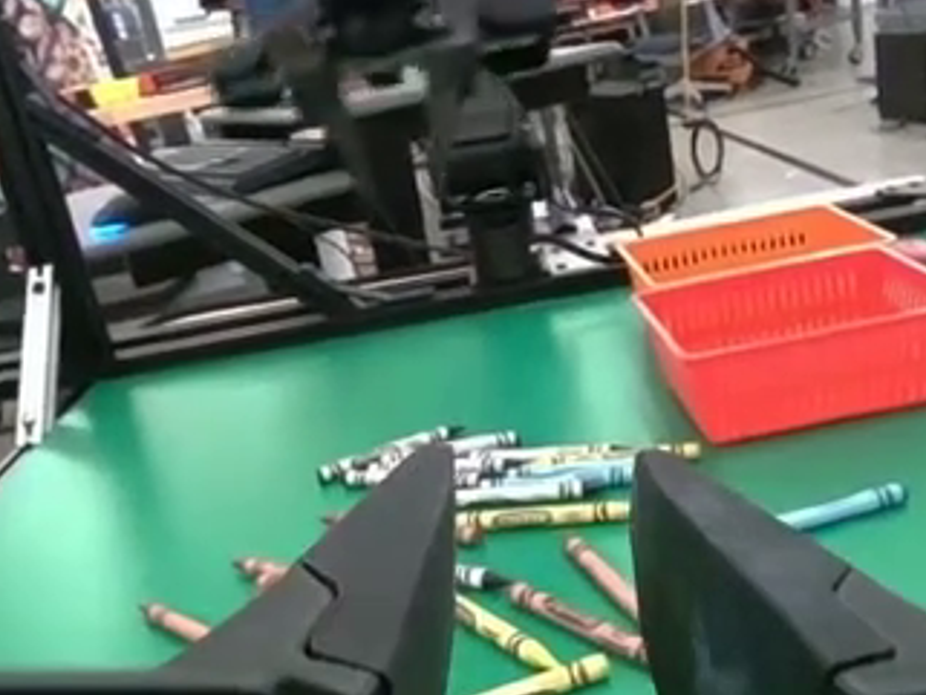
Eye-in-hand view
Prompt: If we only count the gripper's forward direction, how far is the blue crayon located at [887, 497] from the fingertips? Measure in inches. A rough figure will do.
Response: 12 inches.

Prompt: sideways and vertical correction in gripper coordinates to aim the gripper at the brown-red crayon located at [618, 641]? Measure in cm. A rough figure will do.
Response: 6 centimeters right and 19 centimeters down.

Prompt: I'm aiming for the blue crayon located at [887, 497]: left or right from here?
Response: Right.

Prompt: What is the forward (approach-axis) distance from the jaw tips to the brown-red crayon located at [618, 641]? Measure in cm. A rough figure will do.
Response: 21 centimeters.

